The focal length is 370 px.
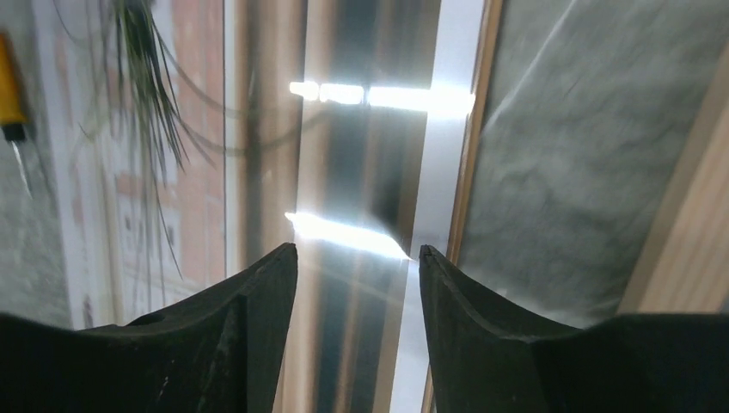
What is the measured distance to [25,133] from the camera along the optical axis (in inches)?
11.50

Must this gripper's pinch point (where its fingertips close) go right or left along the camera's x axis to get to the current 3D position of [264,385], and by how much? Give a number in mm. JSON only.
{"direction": "left", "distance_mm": 24}

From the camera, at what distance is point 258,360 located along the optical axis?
98 millimetres

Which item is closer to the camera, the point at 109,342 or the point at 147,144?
the point at 109,342

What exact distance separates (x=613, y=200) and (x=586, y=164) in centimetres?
1.7

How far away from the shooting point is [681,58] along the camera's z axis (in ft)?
0.411

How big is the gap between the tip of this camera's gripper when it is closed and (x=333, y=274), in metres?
0.052

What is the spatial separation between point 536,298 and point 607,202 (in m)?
0.049

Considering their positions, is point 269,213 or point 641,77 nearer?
point 641,77

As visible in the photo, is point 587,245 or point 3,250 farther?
point 3,250

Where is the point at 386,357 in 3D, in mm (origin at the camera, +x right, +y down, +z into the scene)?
(8, 79, 193)

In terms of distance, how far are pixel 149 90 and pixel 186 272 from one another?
0.116 metres

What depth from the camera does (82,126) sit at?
260 mm

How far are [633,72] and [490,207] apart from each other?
7.0 centimetres

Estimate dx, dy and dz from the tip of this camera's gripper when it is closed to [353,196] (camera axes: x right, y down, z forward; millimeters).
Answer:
(-3, -23, 33)

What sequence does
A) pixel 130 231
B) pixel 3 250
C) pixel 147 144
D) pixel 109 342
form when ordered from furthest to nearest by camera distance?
pixel 3 250, pixel 130 231, pixel 147 144, pixel 109 342

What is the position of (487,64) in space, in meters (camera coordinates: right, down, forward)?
(0.046, -0.056, 0.148)

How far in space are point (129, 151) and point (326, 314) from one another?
6.67 inches

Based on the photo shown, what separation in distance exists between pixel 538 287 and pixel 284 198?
0.131 metres

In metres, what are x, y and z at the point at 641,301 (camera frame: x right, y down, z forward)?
(0.106, 0.038, 0.144)

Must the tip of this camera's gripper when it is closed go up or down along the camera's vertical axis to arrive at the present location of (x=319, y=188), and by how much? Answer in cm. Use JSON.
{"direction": "up", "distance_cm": 2.7}

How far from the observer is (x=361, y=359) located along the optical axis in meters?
0.200

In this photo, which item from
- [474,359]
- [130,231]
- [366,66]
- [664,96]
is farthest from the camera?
[130,231]

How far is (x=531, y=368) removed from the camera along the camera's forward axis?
0.159 ft

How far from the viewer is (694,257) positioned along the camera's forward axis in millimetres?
135

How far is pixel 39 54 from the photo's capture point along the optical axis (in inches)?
10.49

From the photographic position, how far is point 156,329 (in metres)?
0.062
